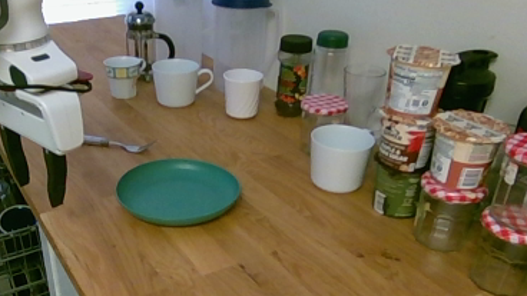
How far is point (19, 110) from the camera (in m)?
0.694
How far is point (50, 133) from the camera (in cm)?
65.8
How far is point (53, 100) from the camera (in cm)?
63.6
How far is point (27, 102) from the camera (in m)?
0.674
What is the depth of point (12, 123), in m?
0.722
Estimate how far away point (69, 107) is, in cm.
65.0
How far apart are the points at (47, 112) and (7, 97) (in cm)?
10.8
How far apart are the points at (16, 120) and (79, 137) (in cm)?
10.1
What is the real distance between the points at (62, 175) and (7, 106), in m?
0.111
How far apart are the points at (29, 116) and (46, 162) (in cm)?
6.3
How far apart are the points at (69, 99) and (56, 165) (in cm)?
10.1
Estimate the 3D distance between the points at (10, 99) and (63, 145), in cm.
11.1
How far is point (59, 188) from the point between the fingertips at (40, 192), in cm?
5.9
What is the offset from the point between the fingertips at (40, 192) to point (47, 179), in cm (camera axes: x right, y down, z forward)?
2.5, -1.4, -5.6
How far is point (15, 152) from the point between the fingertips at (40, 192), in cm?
6.6
